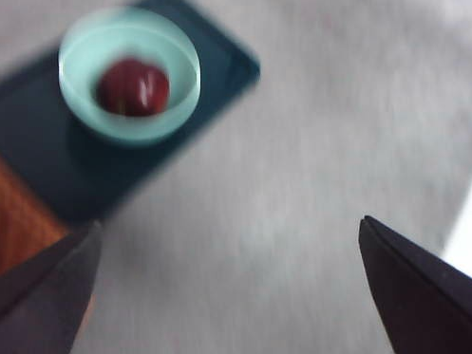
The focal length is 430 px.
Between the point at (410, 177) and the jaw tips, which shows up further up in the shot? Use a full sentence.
The point at (410, 177) is further up in the shot.
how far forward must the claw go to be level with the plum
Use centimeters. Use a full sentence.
The gripper's remaining advance to be level with the plum is 26.5 cm.
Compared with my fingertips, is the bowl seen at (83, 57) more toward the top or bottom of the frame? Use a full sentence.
The bowl seen at (83, 57) is nearer the top of the frame than the fingertips.
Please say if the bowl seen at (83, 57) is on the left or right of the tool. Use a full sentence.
The bowl is positioned to the gripper's left.
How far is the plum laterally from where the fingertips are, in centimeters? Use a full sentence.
The TCP must translate sideways to align with the plum, by 8.8 cm left.
